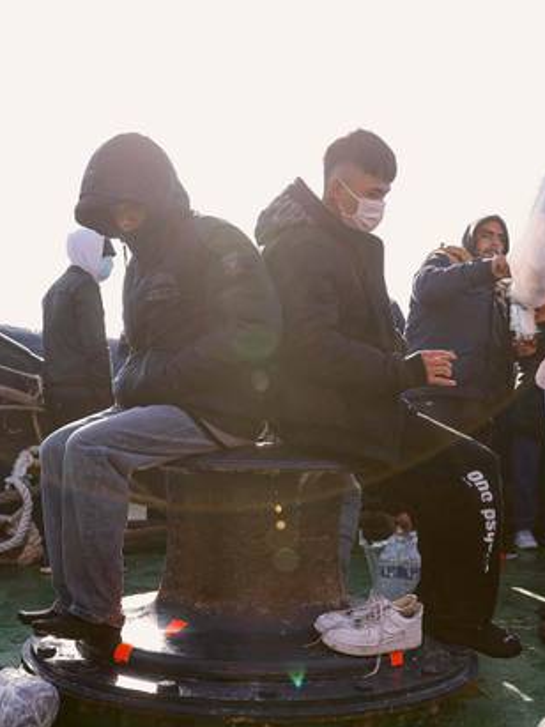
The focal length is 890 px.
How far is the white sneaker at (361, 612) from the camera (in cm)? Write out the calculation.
Edge pixels: (313, 625), (420, 604)
Actual size parallel to the image plane ≈ 35.8 cm
Size in the image = √((420 − 313)² + (625 − 604)²) = 109 px
Depth = focal length × actual size / size in the image = 890 × 35.8 / 109 = 292.3 cm
